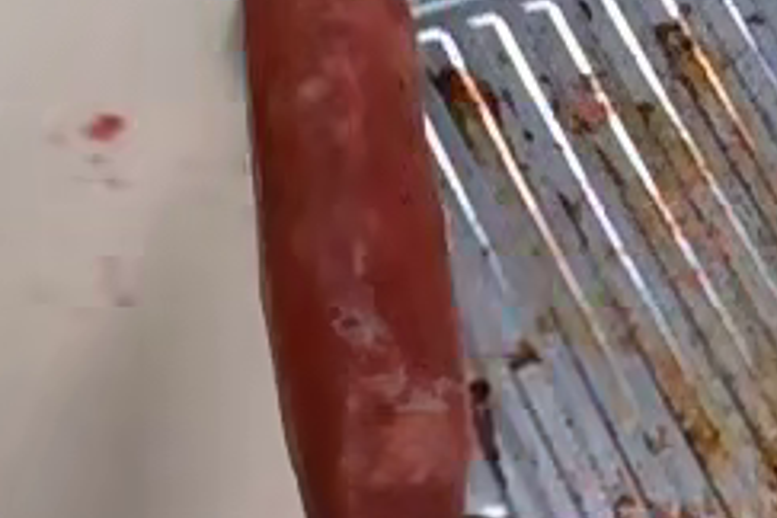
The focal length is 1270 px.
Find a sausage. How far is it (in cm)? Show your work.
Pixel: (359, 298)
Opposite edges: (287, 445), (467, 418)
Size in pixels = √((467 - 287)² + (445 - 418)²) = 182 px
Physical size ≈ 1.3 cm
Depth = focal length × physical size / size in pixels = 1270 × 1.3 / 182 = 9.1 cm
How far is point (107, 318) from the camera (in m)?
0.233
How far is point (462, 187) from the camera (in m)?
0.243
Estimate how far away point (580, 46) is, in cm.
25.6
